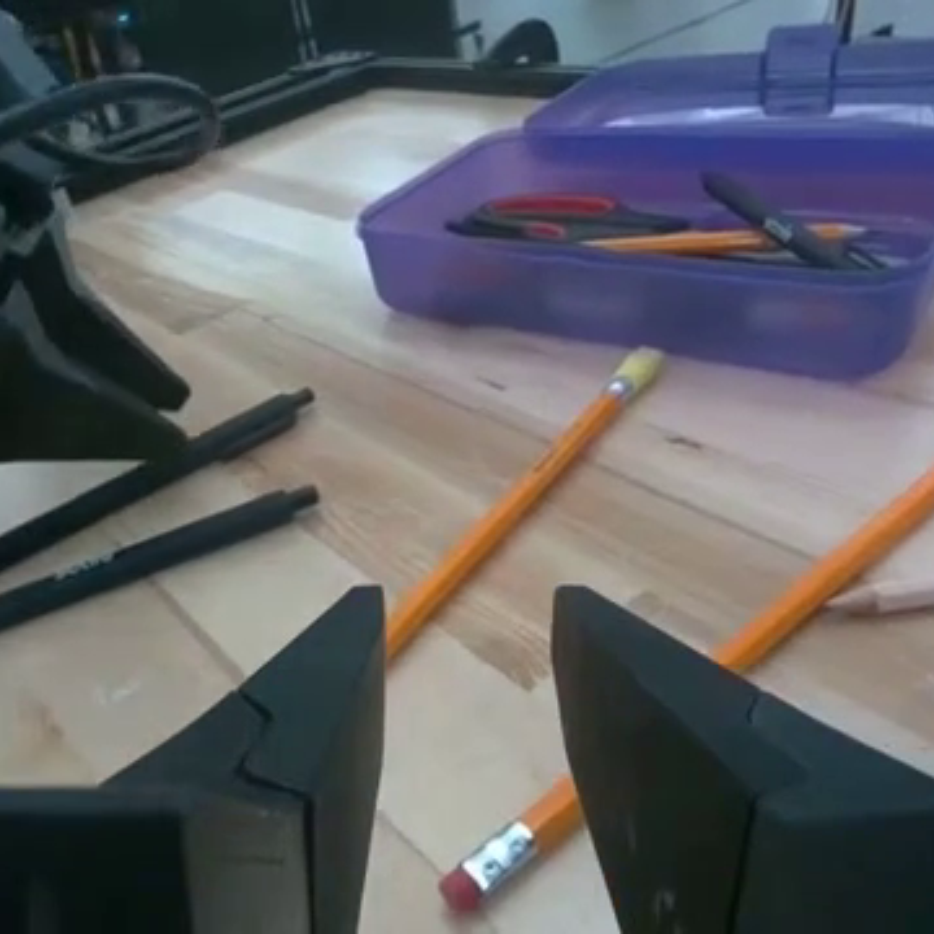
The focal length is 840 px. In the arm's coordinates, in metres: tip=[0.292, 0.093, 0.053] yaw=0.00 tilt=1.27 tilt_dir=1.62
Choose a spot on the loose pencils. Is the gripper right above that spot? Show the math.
Loose pencils: pixel (525, 499)
Spot straight below the gripper: (515, 891)
Error right in the picture: about 0.015 m
Error up in the picture: about 0.113 m
Picture right, in the arm's axes = (cos(yaw), sin(yaw)) = (cos(0.00), sin(0.00)) = (1.000, 0.000)
Picture up, in the arm's axes = (-sin(yaw), cos(yaw)) = (0.000, 1.000)
Move = error right * picture right + error up * picture up = 0.015 * (1.000, 0.000) + 0.113 * (0.000, 1.000) = (0.015, 0.113) m
Goal = tip + move = (0.292, 0.093) + (0.015, 0.113) = (0.307, 0.206) m
Length of the move = sqrt(0.015^2 + 0.113^2) = 0.114 m
Lined up (within 0.02 m)? 0.114 >= 0.02, so no
